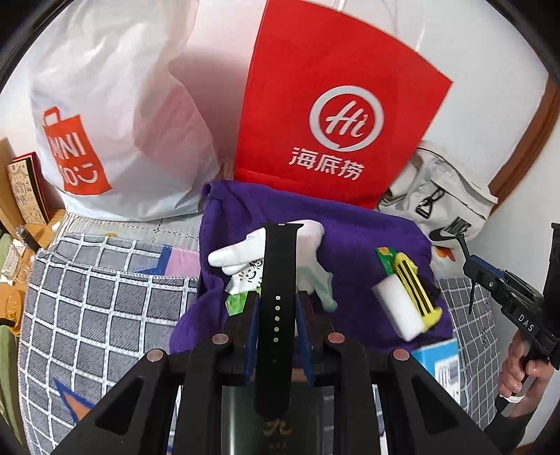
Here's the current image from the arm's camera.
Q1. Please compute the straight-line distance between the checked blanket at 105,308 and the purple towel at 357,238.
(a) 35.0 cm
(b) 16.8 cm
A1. a

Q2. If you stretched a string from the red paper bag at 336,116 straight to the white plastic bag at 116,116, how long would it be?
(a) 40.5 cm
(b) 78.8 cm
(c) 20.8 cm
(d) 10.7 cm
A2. c

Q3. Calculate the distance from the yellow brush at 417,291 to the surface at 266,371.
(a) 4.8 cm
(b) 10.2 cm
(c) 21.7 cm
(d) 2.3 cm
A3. c

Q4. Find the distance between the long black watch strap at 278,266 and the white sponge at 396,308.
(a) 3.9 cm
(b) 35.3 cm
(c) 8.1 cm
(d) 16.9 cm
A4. d

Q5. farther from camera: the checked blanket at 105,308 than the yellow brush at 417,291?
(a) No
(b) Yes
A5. a

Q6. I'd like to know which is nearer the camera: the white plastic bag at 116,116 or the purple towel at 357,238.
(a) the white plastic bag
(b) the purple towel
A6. a

